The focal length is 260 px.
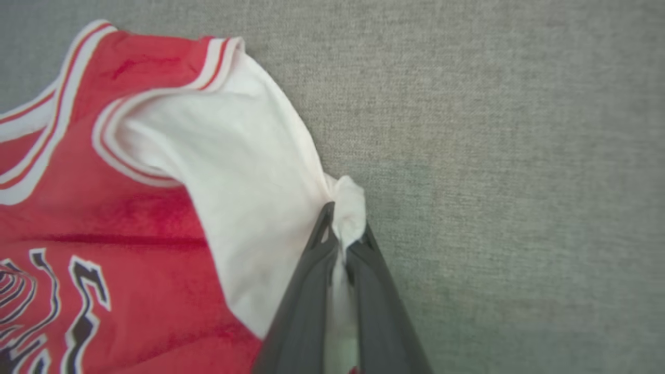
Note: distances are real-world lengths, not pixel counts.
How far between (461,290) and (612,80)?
3.68 inches

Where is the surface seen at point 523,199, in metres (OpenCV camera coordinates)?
(0.070, 0.005, 0.091)

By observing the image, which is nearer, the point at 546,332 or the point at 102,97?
the point at 546,332

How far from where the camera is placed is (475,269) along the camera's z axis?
0.09 m

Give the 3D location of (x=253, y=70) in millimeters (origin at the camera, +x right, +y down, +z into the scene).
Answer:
(-32, -48, 105)

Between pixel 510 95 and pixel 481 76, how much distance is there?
0.042 feet

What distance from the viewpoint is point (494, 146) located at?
0.09 meters

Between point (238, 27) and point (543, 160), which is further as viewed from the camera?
point (238, 27)

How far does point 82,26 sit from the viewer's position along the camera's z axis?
13.1 centimetres

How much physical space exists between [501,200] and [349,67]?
7.7cm

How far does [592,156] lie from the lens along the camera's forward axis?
0.285 ft

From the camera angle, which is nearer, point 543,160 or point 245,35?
point 543,160

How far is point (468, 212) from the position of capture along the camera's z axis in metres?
0.09

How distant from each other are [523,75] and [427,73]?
34 mm

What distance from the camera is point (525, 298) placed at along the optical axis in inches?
3.60

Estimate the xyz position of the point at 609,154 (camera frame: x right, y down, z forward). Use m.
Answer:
(0.098, -0.011, 0.086)

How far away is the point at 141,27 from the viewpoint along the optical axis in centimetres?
12.2

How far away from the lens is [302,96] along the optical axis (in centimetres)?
10.6

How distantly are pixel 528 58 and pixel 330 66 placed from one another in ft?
0.24

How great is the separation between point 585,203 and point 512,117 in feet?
0.13

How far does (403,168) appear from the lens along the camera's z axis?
0.10 meters
